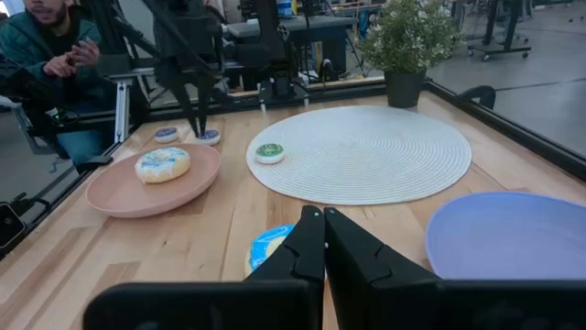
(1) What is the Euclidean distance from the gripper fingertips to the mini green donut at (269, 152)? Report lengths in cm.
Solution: 39.4
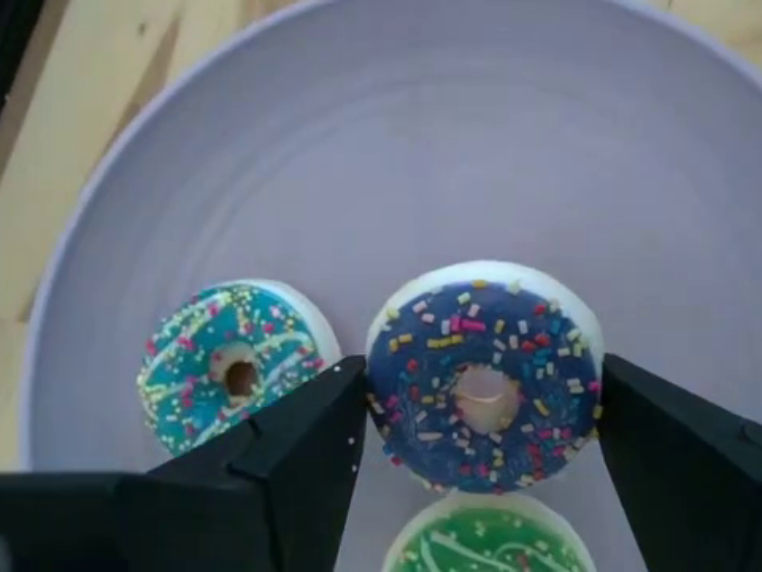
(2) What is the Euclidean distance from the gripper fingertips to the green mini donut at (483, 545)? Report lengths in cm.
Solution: 3.2
